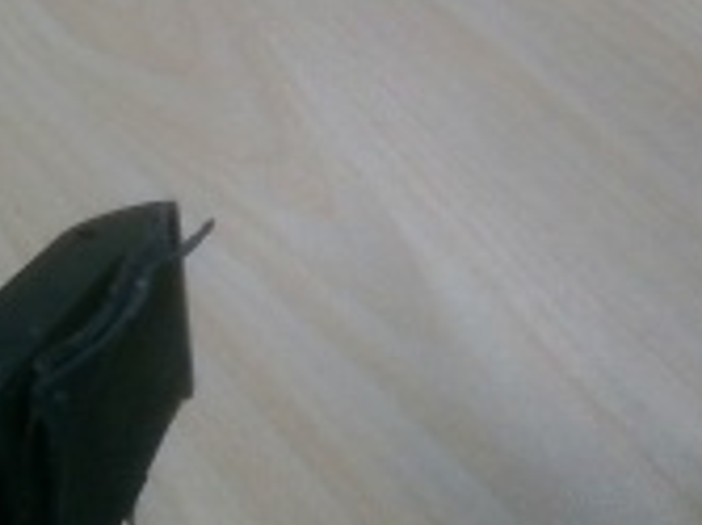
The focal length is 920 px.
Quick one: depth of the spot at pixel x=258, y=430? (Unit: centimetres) 14.8
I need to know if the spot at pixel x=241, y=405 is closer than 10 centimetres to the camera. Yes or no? no
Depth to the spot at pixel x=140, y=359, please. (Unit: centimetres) 8.7
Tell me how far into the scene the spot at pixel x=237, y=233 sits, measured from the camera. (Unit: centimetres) 16.6
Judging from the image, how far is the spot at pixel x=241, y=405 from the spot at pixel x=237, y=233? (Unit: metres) 0.032
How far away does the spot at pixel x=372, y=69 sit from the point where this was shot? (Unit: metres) 0.178
